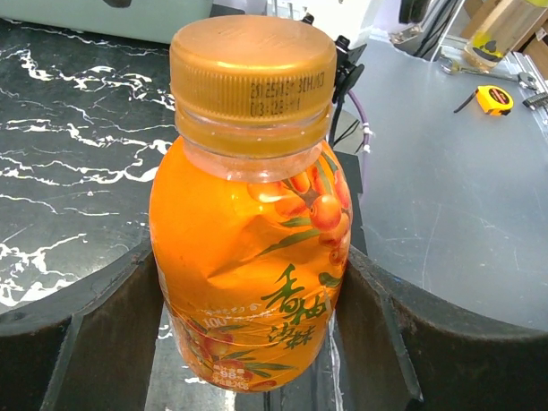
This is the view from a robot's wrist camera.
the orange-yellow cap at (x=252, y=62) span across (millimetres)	36
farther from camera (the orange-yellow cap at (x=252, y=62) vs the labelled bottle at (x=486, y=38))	labelled bottle
